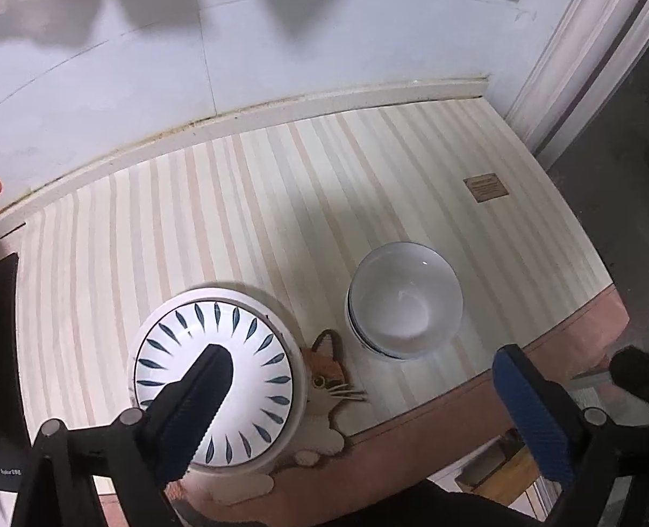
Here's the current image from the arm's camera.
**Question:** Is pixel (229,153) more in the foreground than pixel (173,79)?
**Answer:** no

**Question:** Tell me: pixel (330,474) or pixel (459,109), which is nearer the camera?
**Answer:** pixel (330,474)

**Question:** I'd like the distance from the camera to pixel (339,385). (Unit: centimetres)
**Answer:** ~36 centimeters

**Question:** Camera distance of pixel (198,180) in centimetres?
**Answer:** ~46 centimeters

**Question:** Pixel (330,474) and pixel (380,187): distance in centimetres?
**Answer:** ~39 centimeters

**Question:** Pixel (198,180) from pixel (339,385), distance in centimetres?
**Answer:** ~35 centimeters

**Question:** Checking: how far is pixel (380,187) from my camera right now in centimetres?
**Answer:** ~47 centimeters

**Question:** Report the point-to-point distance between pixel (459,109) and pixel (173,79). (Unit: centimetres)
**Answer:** ~53 centimeters

